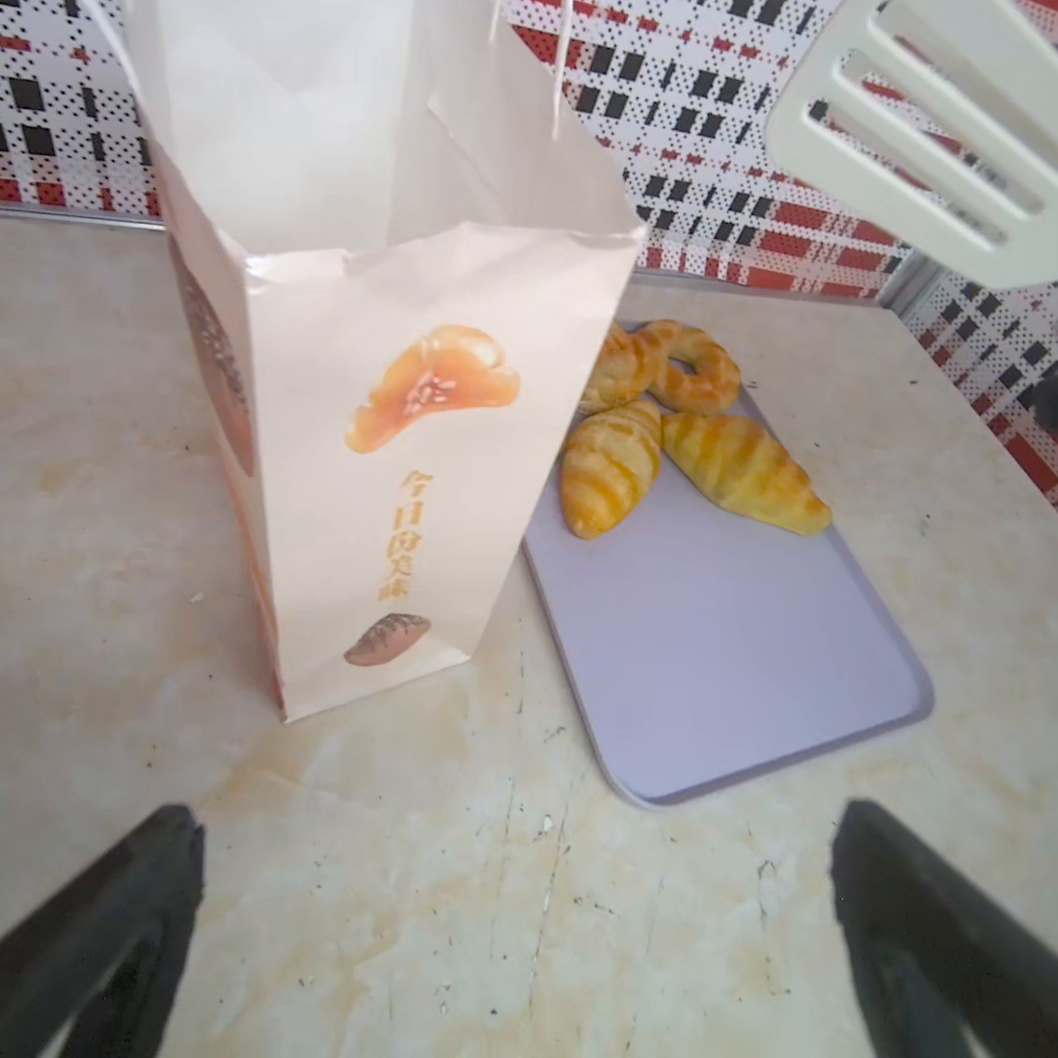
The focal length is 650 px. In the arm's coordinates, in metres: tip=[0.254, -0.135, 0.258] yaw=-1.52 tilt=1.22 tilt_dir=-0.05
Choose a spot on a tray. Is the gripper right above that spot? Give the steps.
Tray: pixel (730, 651)
Spot straight below the gripper: (353, 1019)
Gap right in the image ≈ 0.220 m
Gap up in the image ≈ 0.184 m
Image right, in the arm's axes = (cos(yaw), sin(yaw)) = (cos(-1.52), sin(-1.52)) = (0.051, -0.999)
Image up, in the arm's axes = (-sin(yaw), cos(yaw)) = (0.999, 0.051)
Move = gap right × image right + gap up × image up = 0.220 × (0.051, -0.999) + 0.184 × (0.999, 0.051) = (0.195, -0.210) m
Goal = tip + move = (0.254, -0.135) + (0.195, -0.210) = (0.449, -0.345) m
Distance to move = √(0.195² + (-0.210)²) = 0.287 m
Lined up (within 0.02 m)? 0.287 ≥ 0.02, so no
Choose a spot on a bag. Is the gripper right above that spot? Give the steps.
Bag: pixel (378, 403)
Spot straight below the gripper: (353, 1019)
Gap right in the image ≈ -0.030 m, ignoring height (the point only appears right of the landing spot because of the viewpoint)
Gap up in the image ≈ 0.115 m
Image right, in the arm's axes = (cos(yaw), sin(yaw)) = (cos(-1.52), sin(-1.52)) = (0.051, -0.999)
Image up, in the arm's axes = (-sin(yaw), cos(yaw)) = (0.999, 0.051)
Move = gap right × image right + gap up × image up = -0.030 × (0.051, -0.999) + 0.115 × (0.999, 0.051) = (0.113, 0.036) m
Goal = tip + move = (0.254, -0.135) + (0.113, 0.036) = (0.367, -0.099) m
Distance to move = √(0.113² + 0.036²) = 0.119 m
Lined up (within 0.02 m)? 0.119 ≥ 0.02, so no
